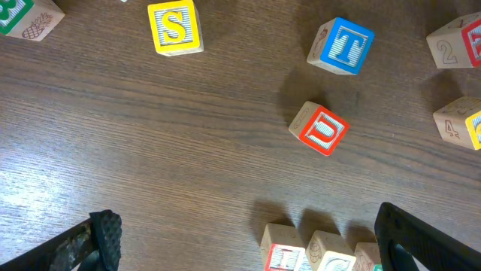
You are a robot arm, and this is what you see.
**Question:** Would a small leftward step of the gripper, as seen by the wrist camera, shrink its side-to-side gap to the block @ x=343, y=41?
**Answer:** no

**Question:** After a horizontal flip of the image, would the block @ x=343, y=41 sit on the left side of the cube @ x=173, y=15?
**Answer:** yes

